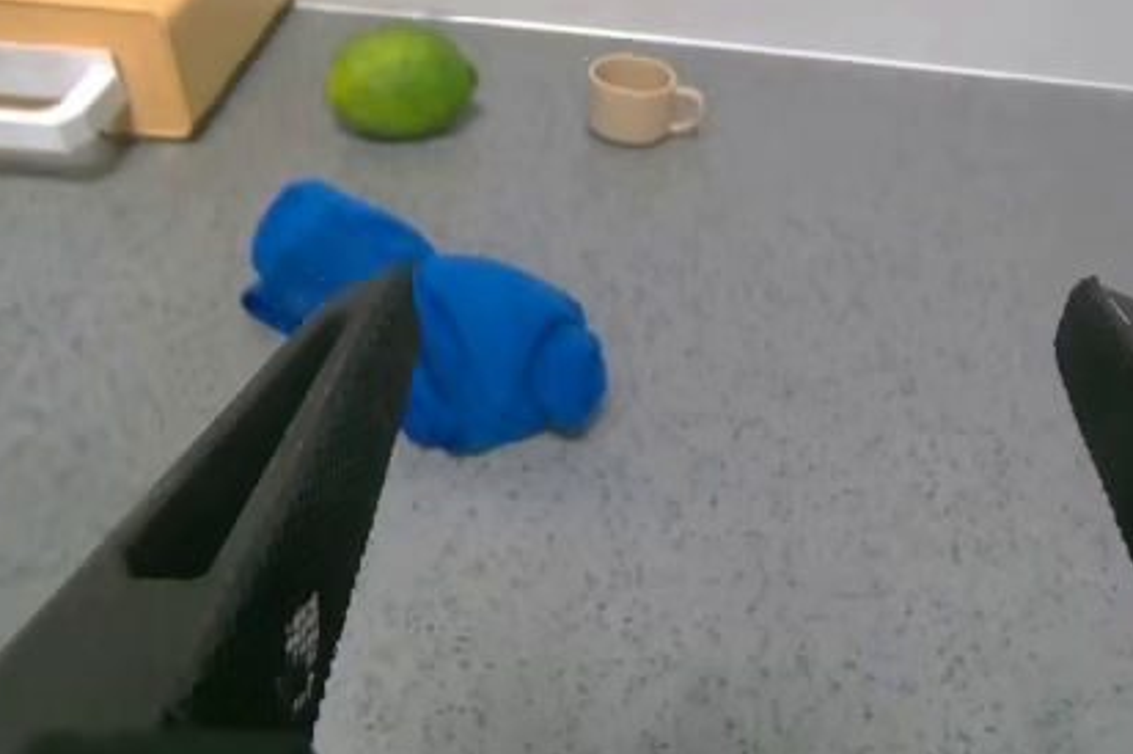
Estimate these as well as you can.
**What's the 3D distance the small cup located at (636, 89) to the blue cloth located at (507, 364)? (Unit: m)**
0.286 m

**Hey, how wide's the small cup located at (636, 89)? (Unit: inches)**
2.8 in

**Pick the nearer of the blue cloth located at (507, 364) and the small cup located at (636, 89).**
the blue cloth

